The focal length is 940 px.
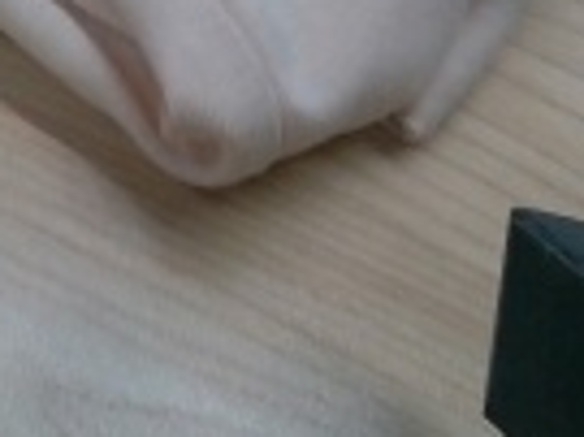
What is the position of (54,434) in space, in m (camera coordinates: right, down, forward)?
(-0.029, 0.026, 0.112)

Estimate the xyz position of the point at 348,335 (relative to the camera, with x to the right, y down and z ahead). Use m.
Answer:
(0.007, 0.015, 0.127)

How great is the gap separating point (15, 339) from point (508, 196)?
0.074 metres

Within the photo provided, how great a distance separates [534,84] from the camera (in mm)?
159

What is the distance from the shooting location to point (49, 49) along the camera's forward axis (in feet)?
0.436

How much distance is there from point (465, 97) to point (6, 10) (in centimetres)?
7.3

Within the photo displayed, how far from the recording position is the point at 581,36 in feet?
0.547

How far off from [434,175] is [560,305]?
0.188 feet

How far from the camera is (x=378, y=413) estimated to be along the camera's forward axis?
12.1 centimetres

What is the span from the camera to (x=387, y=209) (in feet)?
0.458

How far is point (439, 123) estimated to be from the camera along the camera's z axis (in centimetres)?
14.9

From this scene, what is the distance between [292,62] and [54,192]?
0.125ft

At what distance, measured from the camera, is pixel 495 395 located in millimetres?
114

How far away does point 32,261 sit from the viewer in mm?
124

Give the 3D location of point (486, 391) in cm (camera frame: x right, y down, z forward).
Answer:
(2.3, 2.1, 12.0)

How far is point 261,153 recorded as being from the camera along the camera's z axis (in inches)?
4.85

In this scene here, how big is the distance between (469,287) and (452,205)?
0.014 metres
